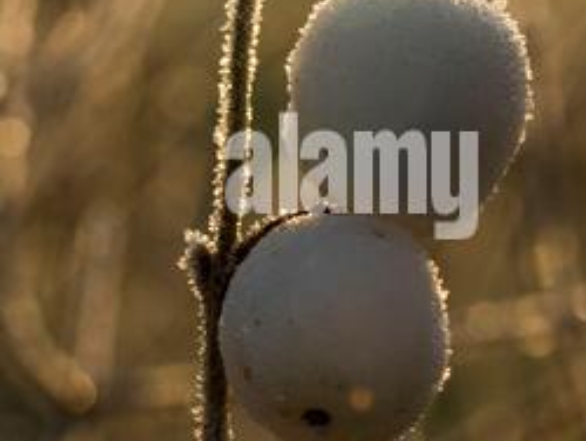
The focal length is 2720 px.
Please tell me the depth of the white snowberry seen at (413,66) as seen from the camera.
About 13.7 centimeters
